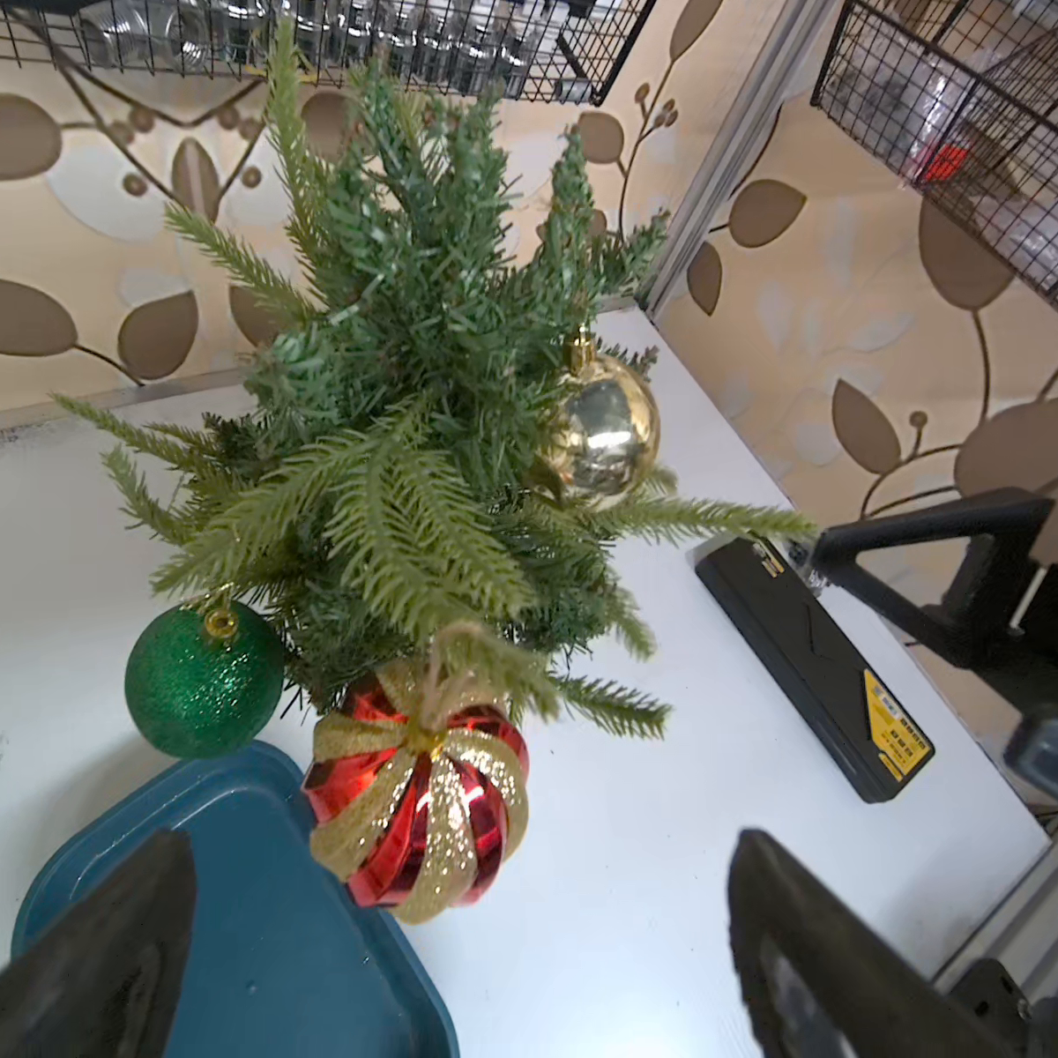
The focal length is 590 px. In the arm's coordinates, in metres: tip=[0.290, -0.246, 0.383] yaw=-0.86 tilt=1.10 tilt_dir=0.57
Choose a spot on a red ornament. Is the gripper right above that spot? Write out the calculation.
Red ornament: pixel (413, 787)
Spot straight below the gripper: (379, 912)
Gap right in the picture ≈ 0.004 m
Gap up in the picture ≈ 0.026 m
Picture right, in the arm's axes = (cos(yaw), sin(yaw)) = (cos(-0.86), sin(-0.86)) = (0.652, -0.758)
Picture up, in the arm's axes = (-sin(yaw), cos(yaw)) = (0.758, 0.652)
Move = gap right * picture right + gap up * picture up = 0.004 * (0.652, -0.758) + 0.026 * (0.758, 0.652) = (0.022, 0.014) m
Goal = tip + move = (0.290, -0.246) + (0.022, 0.014) = (0.312, -0.232) m
Distance to move = sqrt(0.022^2 + 0.014^2) = 0.026 m
Lined up (within 0.02 m)? 0.026 >= 0.02, so no
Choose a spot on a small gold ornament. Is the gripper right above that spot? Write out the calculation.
Small gold ornament: pixel (601, 453)
Spot straight below the gripper: (379, 912)
Gap right in the picture ≈ 0.067 m
Gap up in the picture ≈ 0.136 m
Picture right, in the arm's axes = (cos(yaw), sin(yaw)) = (cos(-0.86), sin(-0.86)) = (0.652, -0.758)
Picture up, in the arm's axes = (-sin(yaw), cos(yaw)) = (0.758, 0.652)
Move = gap right * picture right + gap up * picture up = 0.067 * (0.652, -0.758) + 0.136 * (0.758, 0.652) = (0.147, 0.038) m
Goal = tip + move = (0.290, -0.246) + (0.147, 0.038) = (0.437, -0.208) m
Distance to move = sqrt(0.147^2 + 0.038^2) = 0.152 m
Lined up (within 0.02 m)? 0.152 >= 0.02, so no
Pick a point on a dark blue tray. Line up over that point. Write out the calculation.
Dark blue tray: pixel (301, 979)
Spot straight below the gripper: (379, 912)
Gap right in the picture ≈ -0.009 m
Gap up in the picture ≈ -0.016 m
Picture right, in the arm's axes = (cos(yaw), sin(yaw)) = (cos(-0.86), sin(-0.86)) = (0.652, -0.758)
Picture up, in the arm's axes = (-sin(yaw), cos(yaw)) = (0.758, 0.652)
Move = gap right * picture right + gap up * picture up = -0.009 * (0.652, -0.758) + (-0.016) * (0.758, 0.652) = (-0.018, -0.004) m
Goal = tip + move = (0.290, -0.246) + (-0.018, -0.004) = (0.272, -0.250) m
Distance to move = sqrt((-0.018)^2 + (-0.004)^2) = 0.018 m
Already lined up (within 0.02 m)? 0.018 < 0.02, so yes
